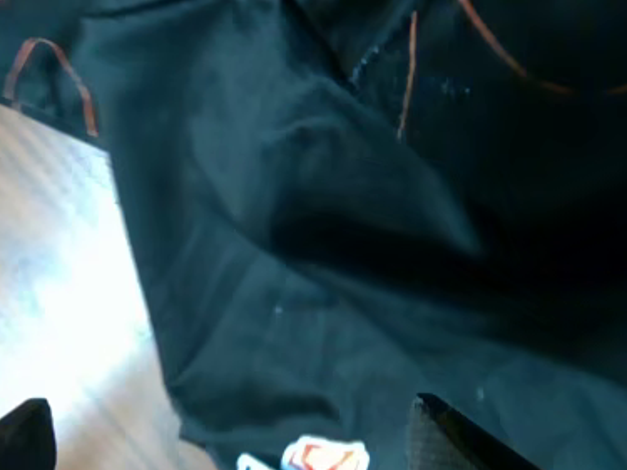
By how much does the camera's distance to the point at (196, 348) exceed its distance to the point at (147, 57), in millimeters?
About 48mm.

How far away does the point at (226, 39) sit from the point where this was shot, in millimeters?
About 137mm.

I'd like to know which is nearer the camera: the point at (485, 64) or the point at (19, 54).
The point at (485, 64).

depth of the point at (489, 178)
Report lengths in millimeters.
About 136mm.

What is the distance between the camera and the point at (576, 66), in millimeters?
About 119mm.

